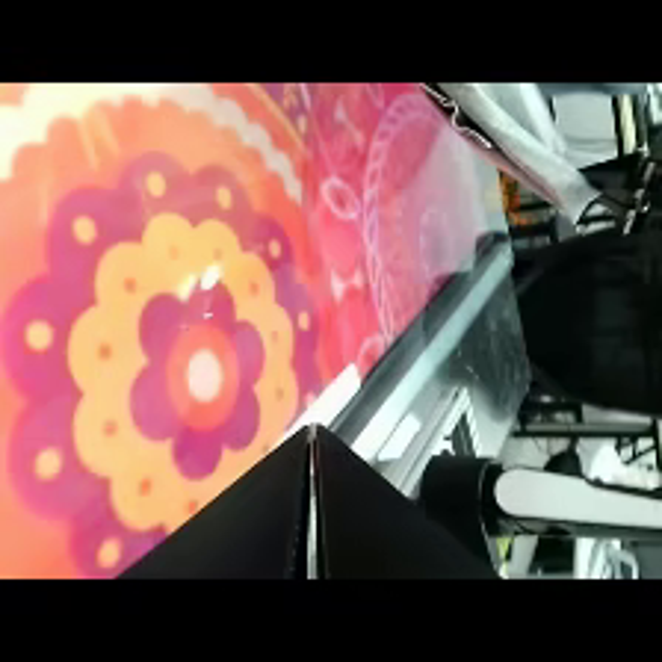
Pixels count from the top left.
Which one is closer up, pixel <382, 353> or pixel <152, 149>?
Pixel <152, 149>.
Tell me by how much pixel <565, 326> is farther from the camera than pixel <143, 356>.
124.9cm.
Say the depth of pixel <96, 223>.
45.3cm.
Tell me how far into the scene pixel <202, 424> sits, measured from the camera.
53.5cm.
please estimate depth for pixel <234, 459>
57.0cm.
Pixel <234, 459> and pixel <152, 149>: distance?
24.6cm.
